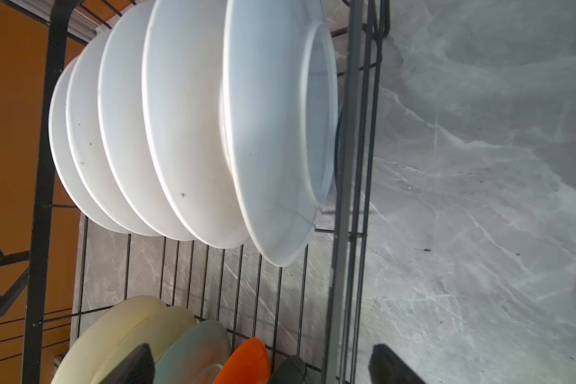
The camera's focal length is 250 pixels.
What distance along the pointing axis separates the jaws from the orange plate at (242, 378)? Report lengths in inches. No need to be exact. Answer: 2 inches.
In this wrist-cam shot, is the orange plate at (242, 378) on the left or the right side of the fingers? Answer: Left.
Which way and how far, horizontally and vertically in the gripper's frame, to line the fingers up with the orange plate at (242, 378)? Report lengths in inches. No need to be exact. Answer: Left: 1 inch, down: 4 inches.
